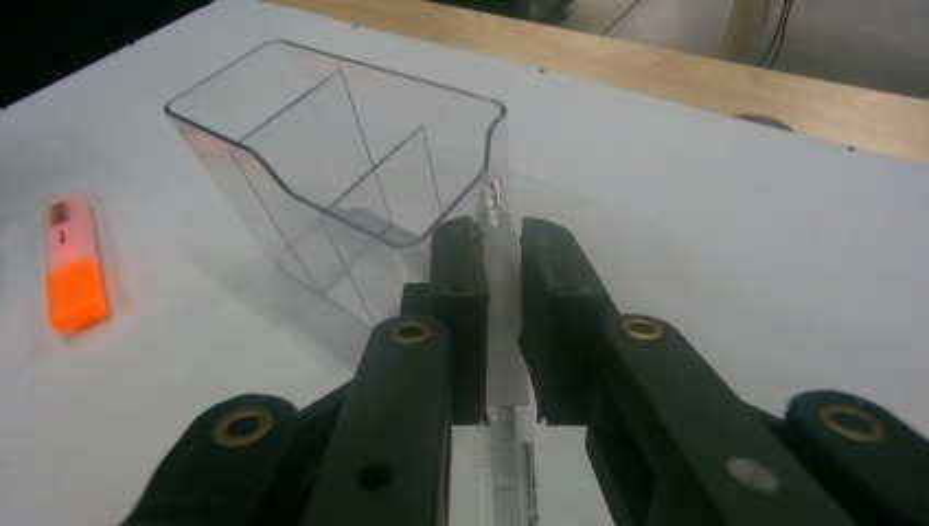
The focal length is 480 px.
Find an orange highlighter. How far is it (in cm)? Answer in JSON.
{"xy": [79, 310], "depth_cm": 24.4}
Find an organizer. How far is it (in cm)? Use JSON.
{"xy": [347, 147], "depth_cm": 22.6}
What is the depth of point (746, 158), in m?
0.280
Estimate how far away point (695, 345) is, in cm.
20.9
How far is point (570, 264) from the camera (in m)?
0.088
